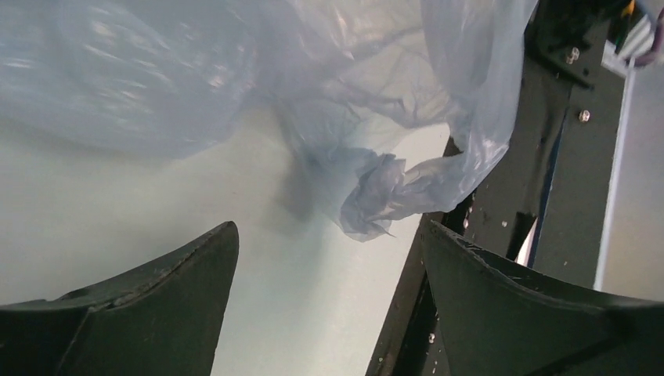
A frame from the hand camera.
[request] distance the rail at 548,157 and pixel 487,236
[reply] 9.3 centimeters
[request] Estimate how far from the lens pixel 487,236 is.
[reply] 23.9 centimeters
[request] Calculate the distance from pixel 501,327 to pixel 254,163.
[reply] 16.1 centimeters
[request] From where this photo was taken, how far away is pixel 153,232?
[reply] 18.2 centimeters
